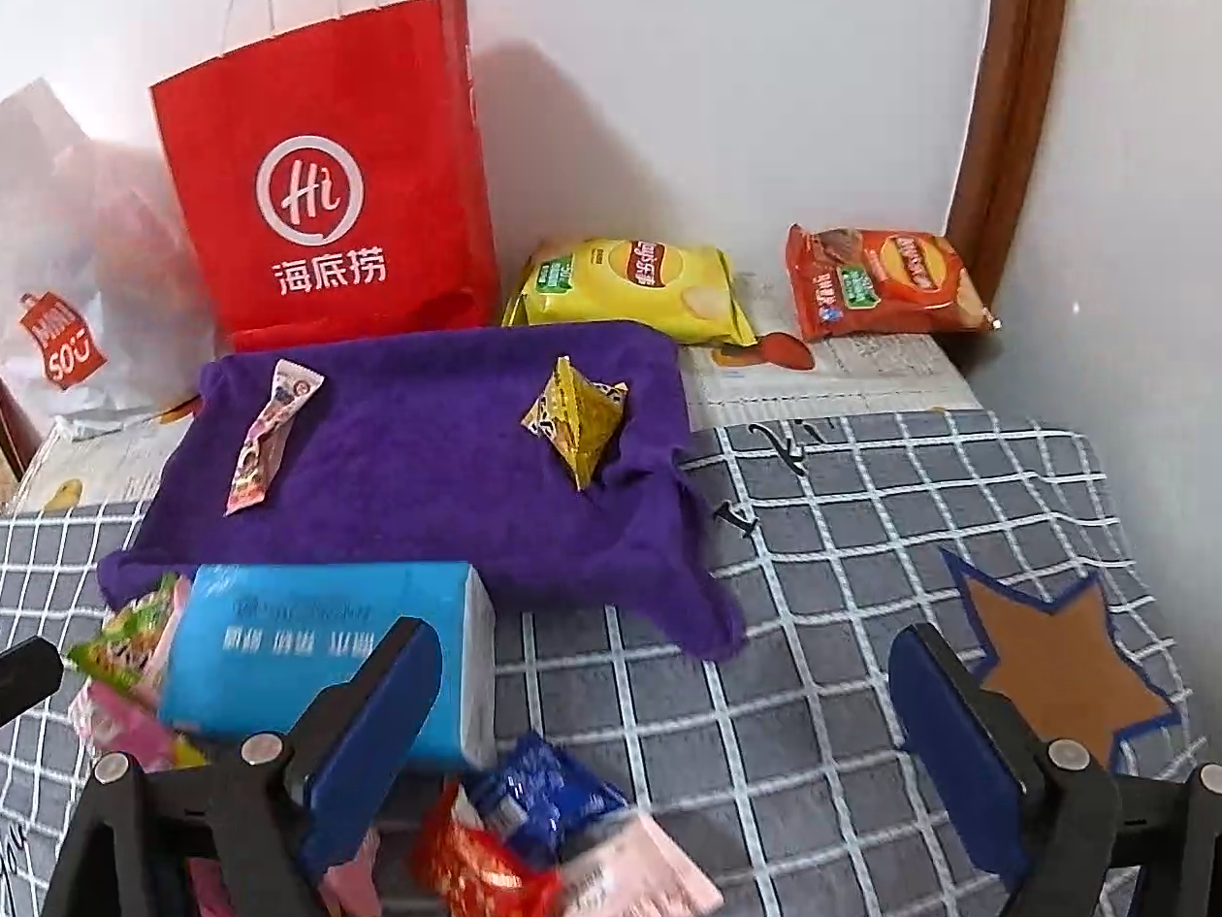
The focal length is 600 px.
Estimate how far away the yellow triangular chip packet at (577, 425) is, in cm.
34.8
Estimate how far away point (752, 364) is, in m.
0.45
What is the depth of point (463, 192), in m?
0.35
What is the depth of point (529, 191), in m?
0.47
